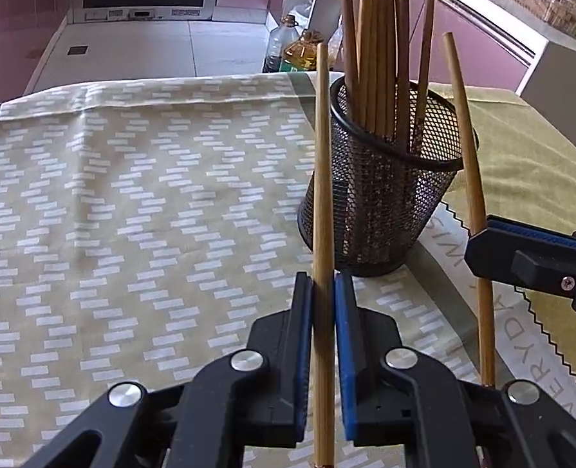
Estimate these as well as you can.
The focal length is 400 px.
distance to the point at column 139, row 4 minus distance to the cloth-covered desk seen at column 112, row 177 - 65.8 in
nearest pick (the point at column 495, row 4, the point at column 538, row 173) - the point at column 538, row 173
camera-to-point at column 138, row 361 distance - 7.2 in
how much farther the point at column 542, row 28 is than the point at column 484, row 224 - 19.6 in
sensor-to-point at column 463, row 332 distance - 8.9 in
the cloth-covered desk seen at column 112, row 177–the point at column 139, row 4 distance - 88.1 in
